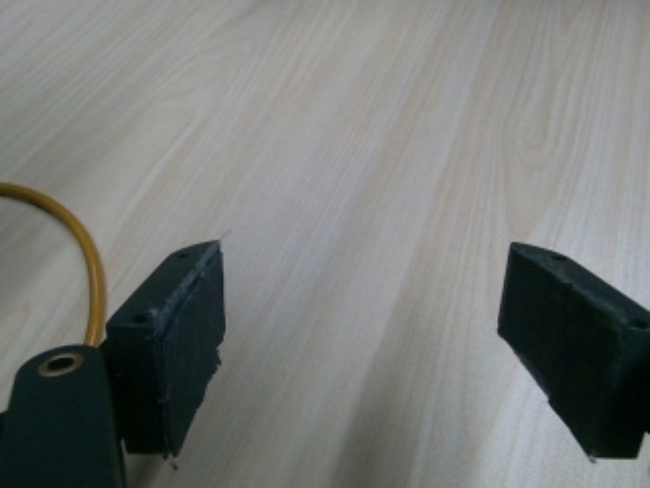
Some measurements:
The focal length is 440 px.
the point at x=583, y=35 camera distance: 0.25 m.
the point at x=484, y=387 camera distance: 0.15 m.
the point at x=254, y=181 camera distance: 0.20 m.
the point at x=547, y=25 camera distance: 0.25 m.
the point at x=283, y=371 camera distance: 0.15 m.
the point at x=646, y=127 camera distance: 0.21 m.
